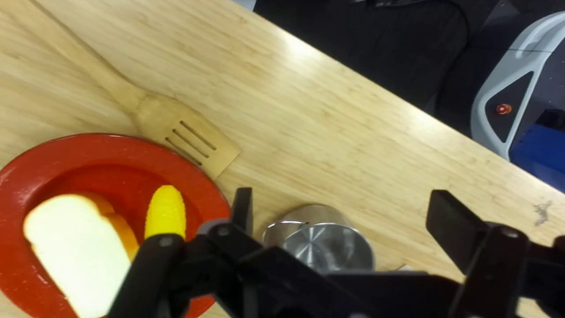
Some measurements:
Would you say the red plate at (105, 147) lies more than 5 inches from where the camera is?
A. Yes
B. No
A
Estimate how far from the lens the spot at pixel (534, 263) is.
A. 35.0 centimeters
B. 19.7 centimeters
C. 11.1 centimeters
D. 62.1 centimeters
C
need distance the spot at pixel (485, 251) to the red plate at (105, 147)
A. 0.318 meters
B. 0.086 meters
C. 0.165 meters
A
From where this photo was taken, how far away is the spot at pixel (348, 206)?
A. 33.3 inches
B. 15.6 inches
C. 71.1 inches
B
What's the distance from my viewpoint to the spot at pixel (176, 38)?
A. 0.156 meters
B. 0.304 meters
B
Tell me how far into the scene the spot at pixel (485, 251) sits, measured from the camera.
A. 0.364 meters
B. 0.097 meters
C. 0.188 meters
B
